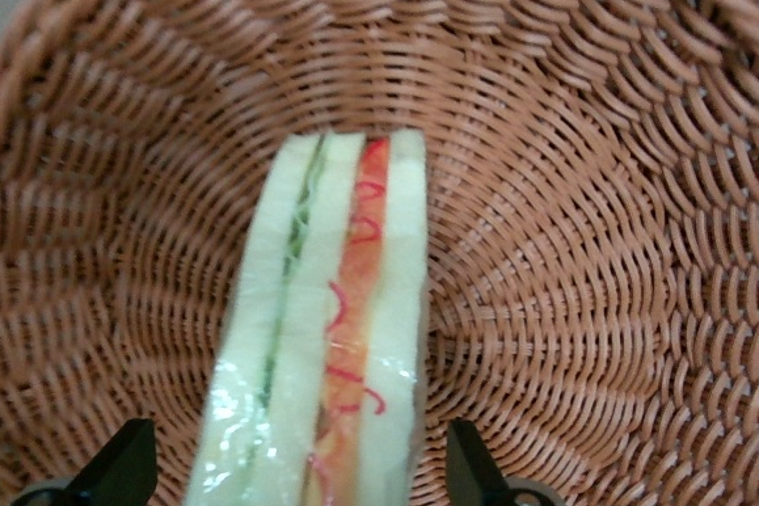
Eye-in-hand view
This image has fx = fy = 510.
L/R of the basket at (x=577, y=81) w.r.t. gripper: right
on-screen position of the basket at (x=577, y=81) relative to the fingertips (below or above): above
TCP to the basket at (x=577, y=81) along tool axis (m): 0.022
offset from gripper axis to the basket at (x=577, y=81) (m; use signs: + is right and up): 0.090, 0.111
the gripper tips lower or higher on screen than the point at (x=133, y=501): higher
